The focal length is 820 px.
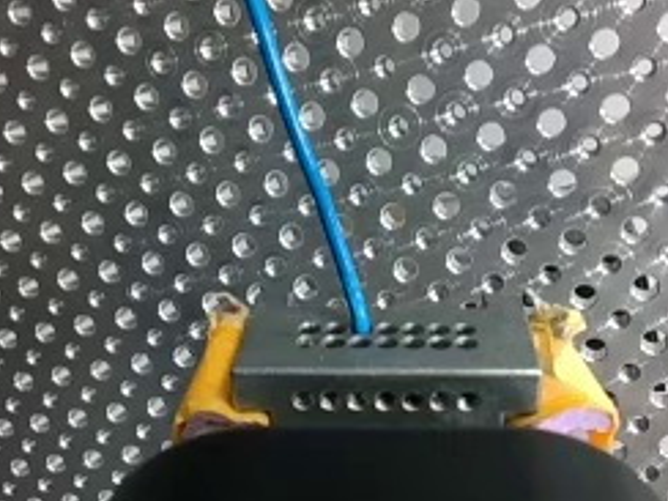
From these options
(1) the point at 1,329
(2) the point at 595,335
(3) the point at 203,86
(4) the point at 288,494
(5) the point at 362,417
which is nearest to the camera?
(4) the point at 288,494

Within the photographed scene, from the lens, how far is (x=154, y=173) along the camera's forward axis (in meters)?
0.317

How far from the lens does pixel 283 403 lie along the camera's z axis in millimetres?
115

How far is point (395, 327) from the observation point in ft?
0.389

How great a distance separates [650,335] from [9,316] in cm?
26.0

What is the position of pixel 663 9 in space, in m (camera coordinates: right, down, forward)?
(0.100, -0.073, 0.247)

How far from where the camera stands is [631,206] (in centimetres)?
26.6

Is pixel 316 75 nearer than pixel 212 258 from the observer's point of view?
Yes

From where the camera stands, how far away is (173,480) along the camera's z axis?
0.268ft

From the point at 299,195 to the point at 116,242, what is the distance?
81 millimetres

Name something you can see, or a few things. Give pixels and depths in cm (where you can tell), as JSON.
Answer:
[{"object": "grey connector", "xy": [381, 365], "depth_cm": 11.1}, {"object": "blue cable", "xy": [305, 160]}]

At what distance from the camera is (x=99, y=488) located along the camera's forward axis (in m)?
0.370

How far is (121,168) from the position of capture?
323 mm

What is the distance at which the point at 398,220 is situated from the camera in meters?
0.293

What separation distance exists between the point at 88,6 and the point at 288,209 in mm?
101

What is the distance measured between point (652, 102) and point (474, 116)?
0.184 ft

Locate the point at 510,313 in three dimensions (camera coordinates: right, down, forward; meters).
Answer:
(0.026, 0.009, 0.119)

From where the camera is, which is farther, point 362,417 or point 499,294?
point 499,294
